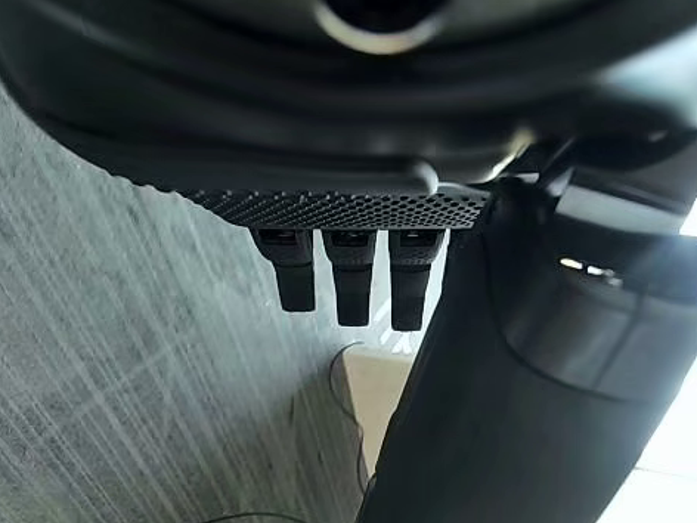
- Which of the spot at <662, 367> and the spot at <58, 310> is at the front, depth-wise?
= spot at <662, 367>
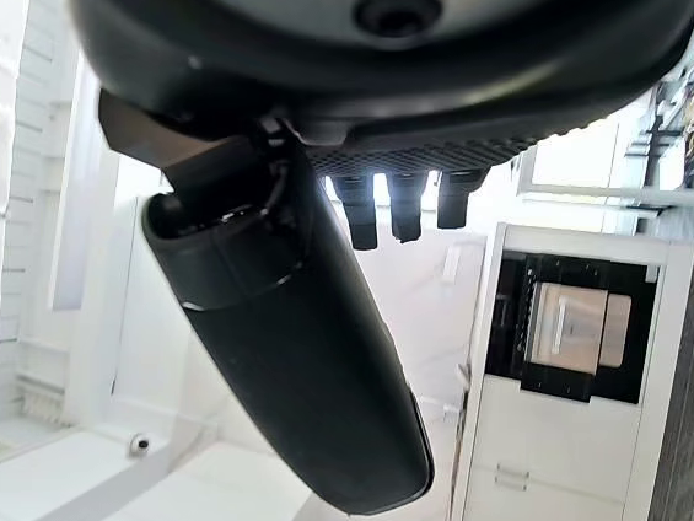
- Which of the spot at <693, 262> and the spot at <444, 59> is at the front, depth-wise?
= spot at <444, 59>
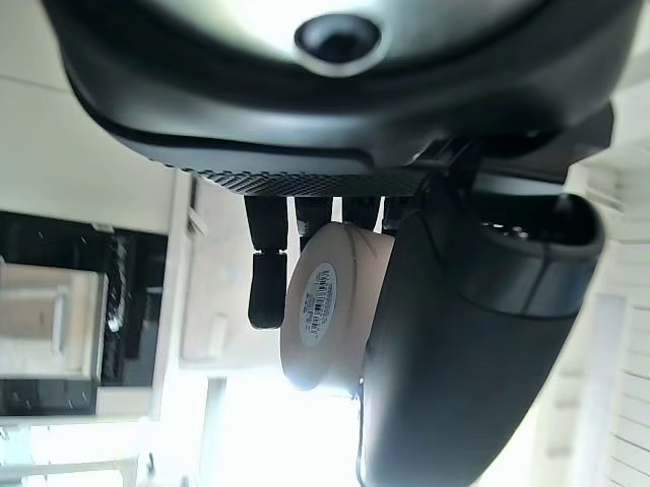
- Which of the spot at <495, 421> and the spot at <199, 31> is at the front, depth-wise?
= spot at <199, 31>
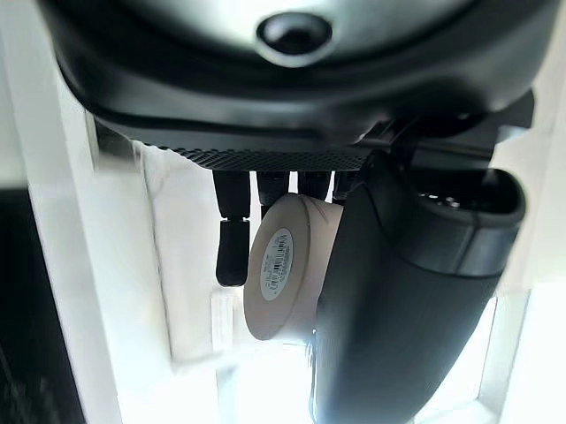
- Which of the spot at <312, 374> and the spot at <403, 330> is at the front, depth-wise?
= spot at <403, 330>
